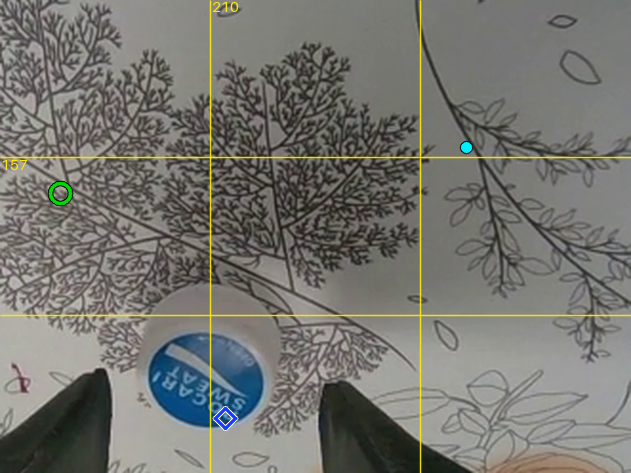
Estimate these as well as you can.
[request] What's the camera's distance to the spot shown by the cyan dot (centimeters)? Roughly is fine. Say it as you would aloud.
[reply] fifteen centimetres
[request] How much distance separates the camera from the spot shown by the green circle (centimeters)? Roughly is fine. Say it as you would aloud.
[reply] fifteen centimetres
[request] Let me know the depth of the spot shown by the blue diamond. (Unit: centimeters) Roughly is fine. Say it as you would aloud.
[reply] fifteen centimetres
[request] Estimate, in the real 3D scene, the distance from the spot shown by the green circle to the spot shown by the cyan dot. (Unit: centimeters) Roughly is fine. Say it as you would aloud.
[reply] eight centimetres
